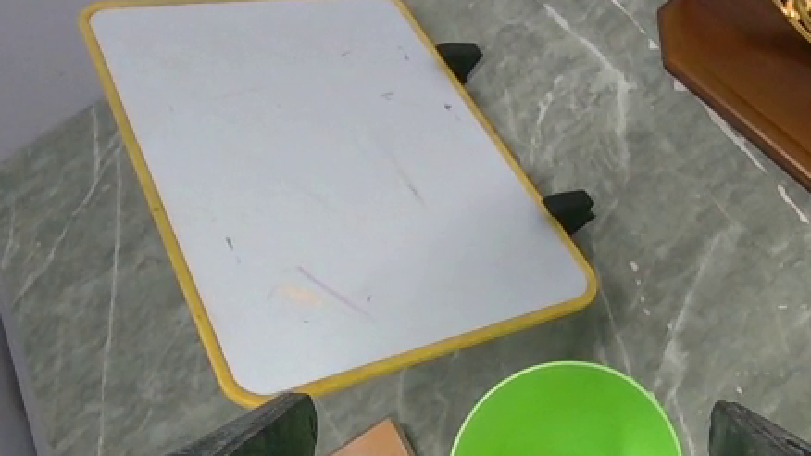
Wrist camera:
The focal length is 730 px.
1. Figure out the distance from the fingertips to the whiteboard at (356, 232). Use cm.
approximately 26.5 cm
2. Moving forward 40 cm along where it's aimed, does the hand stay short of the gold scroll curl at (808, 15)? Answer yes or no.
no
3. With respect to the gripper, is the gold scroll curl at (808, 15) located on the left or on the right?
right
